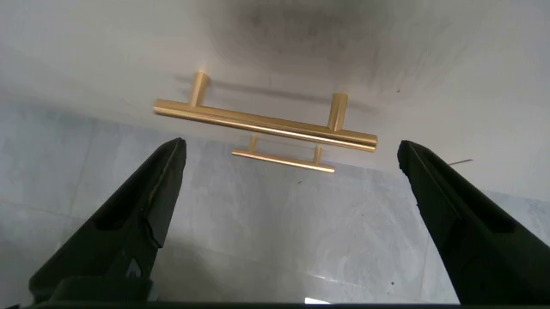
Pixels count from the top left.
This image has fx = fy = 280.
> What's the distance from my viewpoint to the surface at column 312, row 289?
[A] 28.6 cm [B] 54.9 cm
B
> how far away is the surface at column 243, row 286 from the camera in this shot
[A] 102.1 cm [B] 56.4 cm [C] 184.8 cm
B
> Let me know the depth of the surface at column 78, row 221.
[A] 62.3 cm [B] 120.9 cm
A
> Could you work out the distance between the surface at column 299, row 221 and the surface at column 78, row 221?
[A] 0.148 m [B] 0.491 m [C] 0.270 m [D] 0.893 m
B
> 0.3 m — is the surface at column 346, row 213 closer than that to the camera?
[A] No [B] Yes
A
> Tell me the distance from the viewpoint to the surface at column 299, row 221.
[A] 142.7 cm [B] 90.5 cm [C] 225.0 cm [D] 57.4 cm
D
